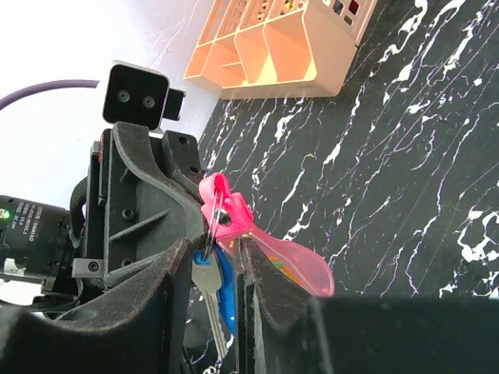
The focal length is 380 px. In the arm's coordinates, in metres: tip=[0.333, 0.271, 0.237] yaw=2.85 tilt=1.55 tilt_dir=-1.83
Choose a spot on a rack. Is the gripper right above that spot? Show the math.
Rack: at (270, 43)
Where the gripper would land: (475, 338)
Gap right in the picture ≈ -0.067 m
Gap up in the picture ≈ 0.379 m
Picture right, in the arm's axes = (cos(yaw), sin(yaw)) = (cos(2.85), sin(2.85)) = (-0.958, 0.287)
Picture up, in the arm's axes = (-sin(yaw), cos(yaw)) = (-0.287, -0.958)
Move = gap right × picture right + gap up × picture up = -0.067 × (-0.958, 0.287) + 0.379 × (-0.287, -0.958) = (-0.045, -0.382) m
Target = tip + move = (0.333, 0.271) + (-0.045, -0.382) = (0.288, -0.111) m
Distance to move = √((-0.045)² + (-0.382)²) = 0.385 m
Lined up (within 0.02 m)? 0.385 ≥ 0.02, so no
